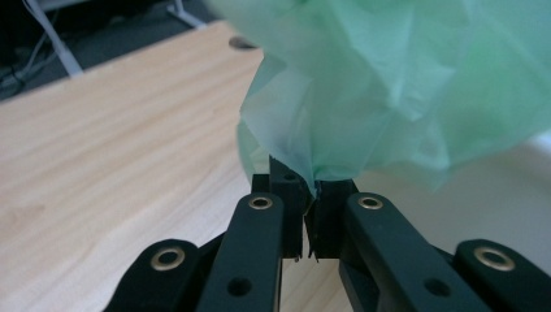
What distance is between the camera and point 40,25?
1.57 metres

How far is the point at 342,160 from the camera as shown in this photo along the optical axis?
0.10m

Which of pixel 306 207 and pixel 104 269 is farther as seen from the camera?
pixel 104 269

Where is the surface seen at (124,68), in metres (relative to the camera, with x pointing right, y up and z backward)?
(-0.199, 0.116, -0.368)

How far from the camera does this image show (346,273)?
80 mm

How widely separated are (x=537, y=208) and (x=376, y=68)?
0.807 feet

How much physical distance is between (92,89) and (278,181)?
349 millimetres

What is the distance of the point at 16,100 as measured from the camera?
12.76 inches

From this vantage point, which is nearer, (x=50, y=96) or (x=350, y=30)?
(x=350, y=30)

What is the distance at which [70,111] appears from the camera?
1.026 feet

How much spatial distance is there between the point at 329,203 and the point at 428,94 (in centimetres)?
4.8

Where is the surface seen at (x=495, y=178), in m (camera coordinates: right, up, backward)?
(0.197, -0.020, -0.250)

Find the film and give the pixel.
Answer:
(364, 83)

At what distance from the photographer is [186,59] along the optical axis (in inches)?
15.03

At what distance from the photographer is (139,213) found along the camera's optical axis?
228 millimetres

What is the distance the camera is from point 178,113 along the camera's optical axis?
0.31m

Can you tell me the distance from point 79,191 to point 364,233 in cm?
25.9
